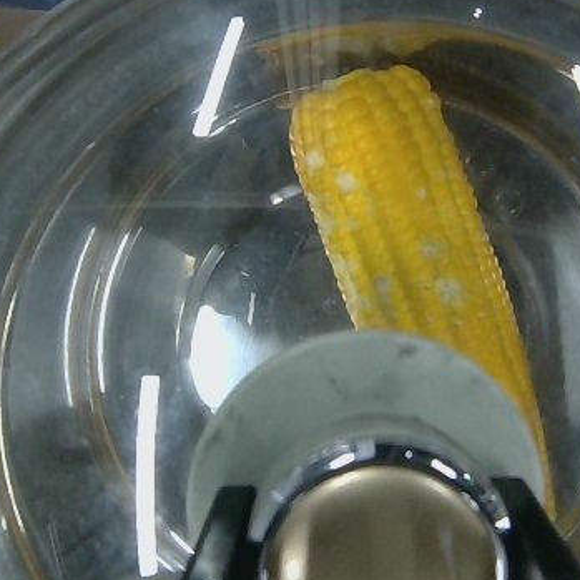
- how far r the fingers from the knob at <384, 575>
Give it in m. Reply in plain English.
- From the end effector fingertips to the knob at <384, 575> it is 0.039 metres.
